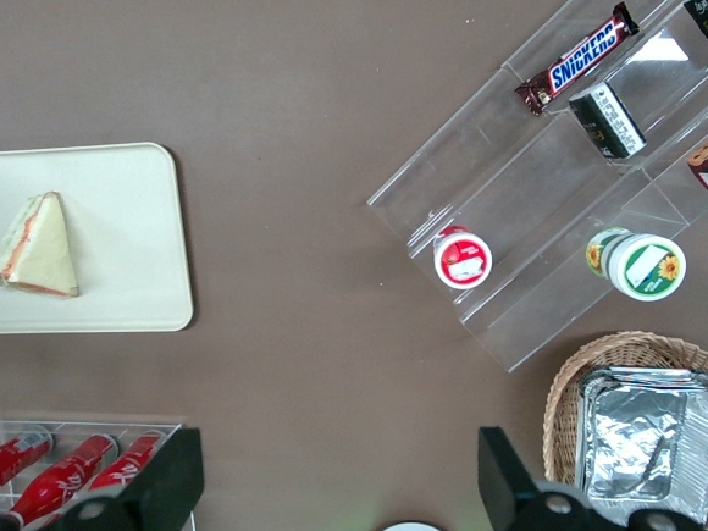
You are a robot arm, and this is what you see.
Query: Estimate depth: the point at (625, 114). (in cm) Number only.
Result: 39.9
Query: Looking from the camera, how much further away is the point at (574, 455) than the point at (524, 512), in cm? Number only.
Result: 49.3
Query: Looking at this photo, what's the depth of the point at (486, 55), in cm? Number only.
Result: 54.2
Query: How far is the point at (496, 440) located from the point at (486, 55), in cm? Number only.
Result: 51.5
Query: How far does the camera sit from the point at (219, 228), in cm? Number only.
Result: 62.5
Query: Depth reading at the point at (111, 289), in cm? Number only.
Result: 66.3
